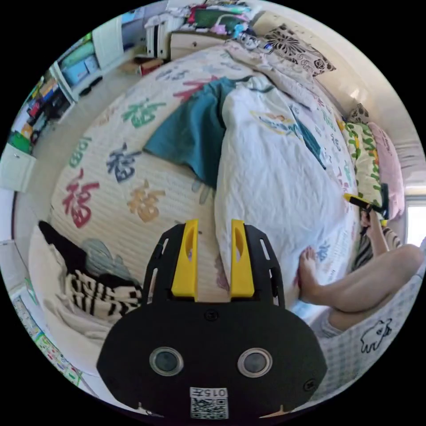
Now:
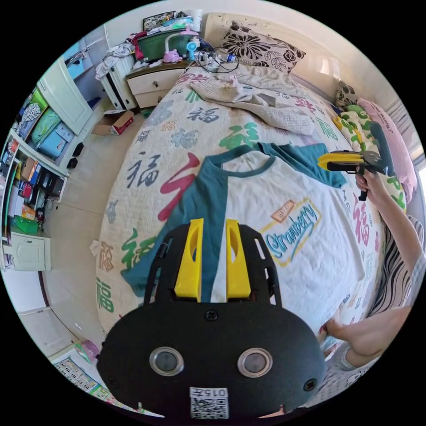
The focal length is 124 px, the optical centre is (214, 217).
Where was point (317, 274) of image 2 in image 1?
[302, 192]
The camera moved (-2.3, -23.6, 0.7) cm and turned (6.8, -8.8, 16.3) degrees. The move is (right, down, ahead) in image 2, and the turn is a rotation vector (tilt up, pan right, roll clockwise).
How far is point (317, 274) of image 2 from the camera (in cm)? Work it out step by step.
In image 1: (302, 192)
Lens distortion: too large to triangulate
Estimated depth ≈ 22.5 cm
